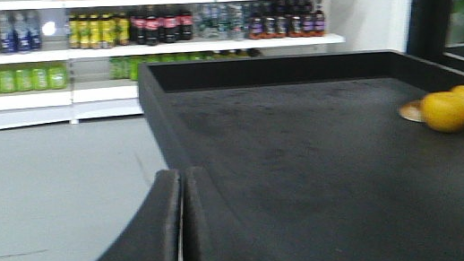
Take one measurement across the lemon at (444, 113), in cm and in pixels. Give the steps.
True size ≈ 7.9 cm
Edges: (444, 91), (444, 131)
Apparent size = 131 - 91 = 40 px
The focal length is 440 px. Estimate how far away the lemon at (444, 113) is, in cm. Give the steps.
Depth = focal length * true size / apparent size = 440 * 7.9 / 40 = 86.9 cm
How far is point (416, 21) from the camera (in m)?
1.156
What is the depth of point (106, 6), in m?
2.717
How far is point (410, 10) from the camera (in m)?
1.159
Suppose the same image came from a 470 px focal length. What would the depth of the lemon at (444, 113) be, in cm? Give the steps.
Depth = focal length * true size / apparent size = 470 * 7.9 / 40 = 92.8 cm
